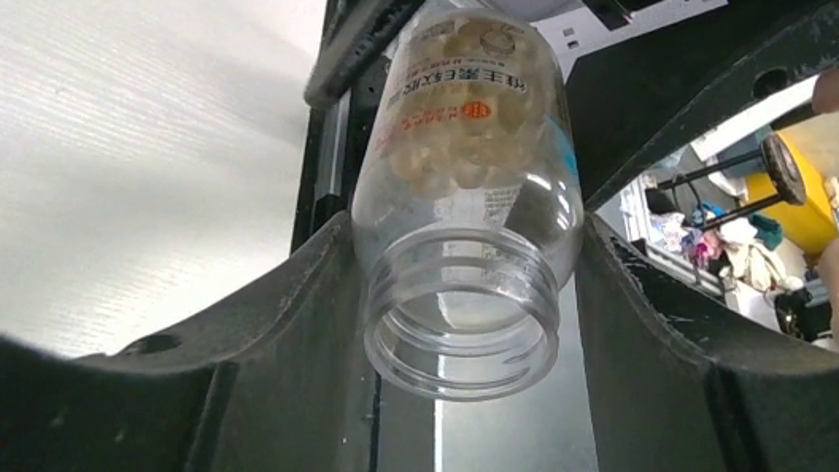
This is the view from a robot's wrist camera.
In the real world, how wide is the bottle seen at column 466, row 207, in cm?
4.8cm
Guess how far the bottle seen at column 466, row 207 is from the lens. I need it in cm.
11.8cm
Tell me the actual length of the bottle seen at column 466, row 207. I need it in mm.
93mm
